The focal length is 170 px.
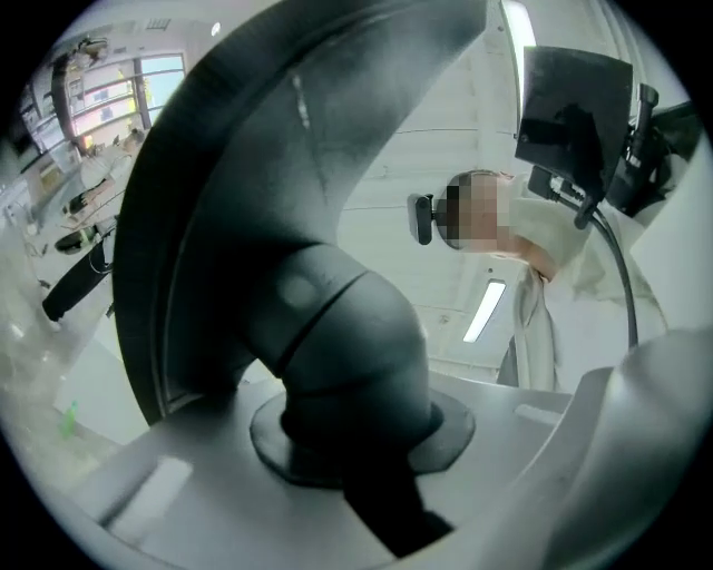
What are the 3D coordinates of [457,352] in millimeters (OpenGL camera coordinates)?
(1854, -1260, -2662)

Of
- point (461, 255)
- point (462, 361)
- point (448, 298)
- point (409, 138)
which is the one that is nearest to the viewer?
point (409, 138)

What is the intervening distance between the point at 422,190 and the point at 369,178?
1.859ft

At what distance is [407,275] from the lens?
218.3 centimetres

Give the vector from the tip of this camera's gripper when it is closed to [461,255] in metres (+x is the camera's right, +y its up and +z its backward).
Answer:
(1.166, 0.362, -1.554)

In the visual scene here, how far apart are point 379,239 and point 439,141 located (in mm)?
1232

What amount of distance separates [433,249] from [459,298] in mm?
797

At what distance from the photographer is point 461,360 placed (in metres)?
2.738

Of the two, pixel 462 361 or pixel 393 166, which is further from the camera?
pixel 462 361

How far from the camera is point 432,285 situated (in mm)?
2089

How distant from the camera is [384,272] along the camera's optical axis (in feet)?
7.638

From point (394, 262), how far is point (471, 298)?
3.687 feet

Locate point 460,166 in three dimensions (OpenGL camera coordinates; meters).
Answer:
(0.935, 1.042, -1.171)

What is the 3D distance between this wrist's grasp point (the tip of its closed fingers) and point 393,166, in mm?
1820

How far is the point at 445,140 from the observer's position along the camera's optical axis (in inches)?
43.01

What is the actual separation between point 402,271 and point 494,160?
157.9 cm

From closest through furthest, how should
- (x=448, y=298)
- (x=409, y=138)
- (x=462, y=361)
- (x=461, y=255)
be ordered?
(x=409, y=138)
(x=461, y=255)
(x=448, y=298)
(x=462, y=361)

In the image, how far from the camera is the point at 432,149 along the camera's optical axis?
1.188m

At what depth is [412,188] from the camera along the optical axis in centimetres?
149.5

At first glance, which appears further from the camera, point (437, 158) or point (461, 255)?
point (461, 255)

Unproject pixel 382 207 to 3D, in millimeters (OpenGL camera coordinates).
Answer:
(302, 839, -1752)

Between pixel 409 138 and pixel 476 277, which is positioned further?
pixel 476 277

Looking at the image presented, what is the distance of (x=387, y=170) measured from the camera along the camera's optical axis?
4.853ft

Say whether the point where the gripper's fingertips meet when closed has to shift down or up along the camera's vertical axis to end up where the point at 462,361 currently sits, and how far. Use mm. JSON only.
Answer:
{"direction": "down", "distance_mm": 1448}

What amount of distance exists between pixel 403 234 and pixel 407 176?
63.5 centimetres

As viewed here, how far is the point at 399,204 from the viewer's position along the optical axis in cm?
165.4
